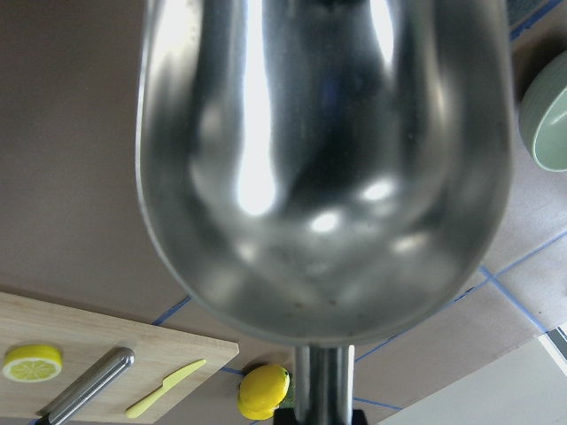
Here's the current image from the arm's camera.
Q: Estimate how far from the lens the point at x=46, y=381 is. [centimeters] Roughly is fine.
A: approximately 52 centimeters
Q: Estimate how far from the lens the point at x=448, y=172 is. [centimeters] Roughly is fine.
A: approximately 14 centimeters
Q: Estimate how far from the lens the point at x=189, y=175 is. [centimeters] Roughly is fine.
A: approximately 13 centimeters
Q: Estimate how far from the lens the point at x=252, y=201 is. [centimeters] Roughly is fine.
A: approximately 13 centimeters
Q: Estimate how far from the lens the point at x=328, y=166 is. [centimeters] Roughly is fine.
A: approximately 13 centimeters
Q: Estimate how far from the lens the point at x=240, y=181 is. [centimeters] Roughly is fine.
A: approximately 13 centimeters
